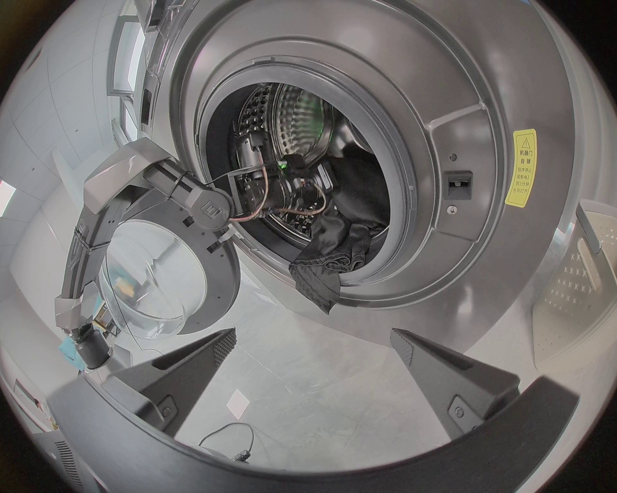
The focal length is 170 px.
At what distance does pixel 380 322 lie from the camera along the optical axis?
30.7 cm

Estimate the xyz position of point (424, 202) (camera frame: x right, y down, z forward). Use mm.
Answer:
(93, -35, 116)

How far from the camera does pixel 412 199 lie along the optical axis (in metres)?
0.12

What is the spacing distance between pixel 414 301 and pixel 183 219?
429 mm

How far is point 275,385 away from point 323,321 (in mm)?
282

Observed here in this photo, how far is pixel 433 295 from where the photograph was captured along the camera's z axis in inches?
6.89

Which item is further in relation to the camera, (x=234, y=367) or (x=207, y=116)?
(x=234, y=367)

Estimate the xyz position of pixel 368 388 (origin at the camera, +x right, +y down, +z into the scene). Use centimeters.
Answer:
(16.1, 38.5, 34.7)

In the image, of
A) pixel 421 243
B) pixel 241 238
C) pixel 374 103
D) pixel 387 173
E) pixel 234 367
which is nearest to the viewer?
pixel 374 103

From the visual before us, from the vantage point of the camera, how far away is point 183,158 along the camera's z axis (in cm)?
25.0

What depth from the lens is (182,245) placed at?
306 millimetres

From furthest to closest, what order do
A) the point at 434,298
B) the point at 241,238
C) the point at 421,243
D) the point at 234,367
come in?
the point at 234,367, the point at 241,238, the point at 434,298, the point at 421,243

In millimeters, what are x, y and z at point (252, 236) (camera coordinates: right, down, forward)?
(-118, -21, 339)

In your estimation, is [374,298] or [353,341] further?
[353,341]

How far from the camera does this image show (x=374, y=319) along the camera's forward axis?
309 mm

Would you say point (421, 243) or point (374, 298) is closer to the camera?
point (421, 243)

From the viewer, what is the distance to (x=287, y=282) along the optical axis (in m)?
0.40

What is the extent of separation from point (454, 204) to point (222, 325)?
1.00 m

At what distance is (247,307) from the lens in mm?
811

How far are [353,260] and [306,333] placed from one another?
432mm

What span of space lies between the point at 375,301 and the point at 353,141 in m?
0.35

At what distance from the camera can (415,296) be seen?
197 mm

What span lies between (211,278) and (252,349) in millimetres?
420
